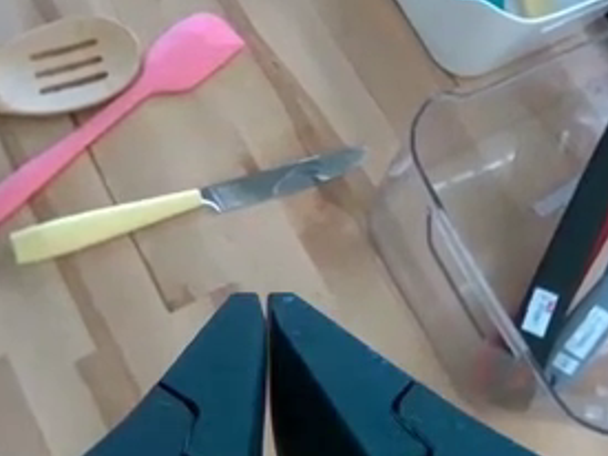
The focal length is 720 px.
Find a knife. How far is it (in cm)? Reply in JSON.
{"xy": [71, 233], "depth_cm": 39.9}
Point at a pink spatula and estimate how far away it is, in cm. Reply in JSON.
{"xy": [200, 45], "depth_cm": 45.3}
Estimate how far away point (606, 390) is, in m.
0.406
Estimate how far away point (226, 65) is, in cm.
45.3
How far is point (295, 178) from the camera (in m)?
0.433
